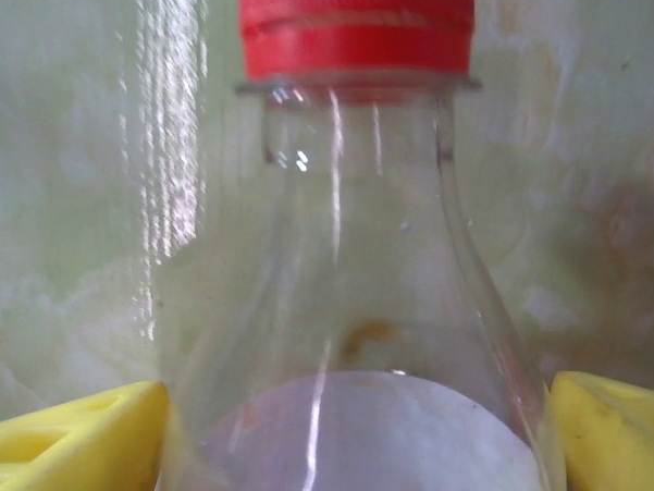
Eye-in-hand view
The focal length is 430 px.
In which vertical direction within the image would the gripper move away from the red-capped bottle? down
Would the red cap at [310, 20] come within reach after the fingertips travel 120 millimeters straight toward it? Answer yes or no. Yes
